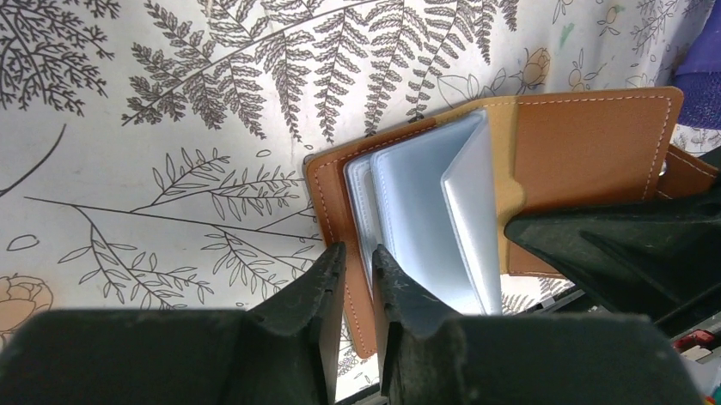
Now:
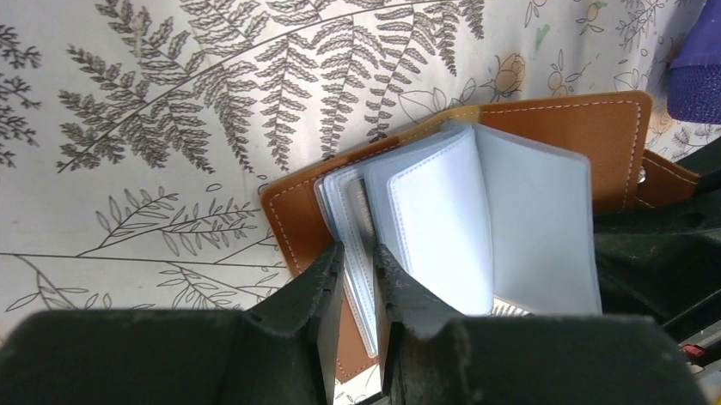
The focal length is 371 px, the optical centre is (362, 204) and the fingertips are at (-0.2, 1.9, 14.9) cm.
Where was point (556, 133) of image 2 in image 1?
[587, 125]
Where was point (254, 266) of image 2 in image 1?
[293, 236]
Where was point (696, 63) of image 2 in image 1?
[701, 69]
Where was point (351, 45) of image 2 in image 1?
[400, 25]
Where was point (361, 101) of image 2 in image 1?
[404, 81]
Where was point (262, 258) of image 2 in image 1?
[301, 229]
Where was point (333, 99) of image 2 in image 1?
[380, 76]
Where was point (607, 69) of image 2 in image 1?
[621, 71]
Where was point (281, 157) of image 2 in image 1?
[328, 129]
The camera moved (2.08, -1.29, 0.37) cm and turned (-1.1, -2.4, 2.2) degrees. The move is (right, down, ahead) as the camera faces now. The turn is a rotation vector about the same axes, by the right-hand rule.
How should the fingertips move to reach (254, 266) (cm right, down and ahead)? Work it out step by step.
Same point in image 1: (293, 236)
Lens distortion: small
Without the rotation = (293, 236) rotated by (1.1, 2.4, -2.2) degrees = (310, 231)
Disparity in x = 310 - 254 = 56 px
Pixels from centre = 310 - 362 = -52 px
Depth = (focal length · move right - pixels from centre · move ahead) / disparity = (371 · 2.08 - (-52) · 0.37) / 56 = (771.68 - (-19.24)) / 56 = 790.92 / 56 = 14.1 cm
Right of the camera = (x - centre x) · depth / focal length = (254 - 362) · 14.1 / 371 = -4.1 cm
Down from the camera = (y - centre y) · depth / focal length = (266 - 204) · 14.1 / 371 = 2.4 cm
From the fingertips = (right, down, depth) - fingertips = (-4.1, 2.4, 14.1) - (-0.2, 1.9, 14.9) = (-3.9, 0.5, -0.8) cm
Would closing now pinch that exact spot? maybe
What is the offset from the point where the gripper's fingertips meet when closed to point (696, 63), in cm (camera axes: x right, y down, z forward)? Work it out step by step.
Same point in image 1: (701, 69)
Lens distortion: small
Without the rotation = (701, 69) rotated by (1.1, 2.4, -2.2) degrees = (728, 41)
Disparity in x = 728 - 696 = 32 px
Pixels from centre = 728 - 362 = 366 px
Depth = (focal length · move right - pixels from centre · move ahead) / disparity = (371 · 2.08 - 366 · 0.37) / 32 = (771.68 - 135.42) / 32 = 636.26 / 32 = 19.9 cm
Right of the camera ≈ 18.1 cm
Down from the camera ≈ -7.7 cm
From the fingertips = (right, down, depth) - fingertips = (18.1, -7.7, 19.9) - (-0.2, 1.9, 14.9) = (18.3, -9.6, 5.0) cm
Would closing now pinch that exact spot? no
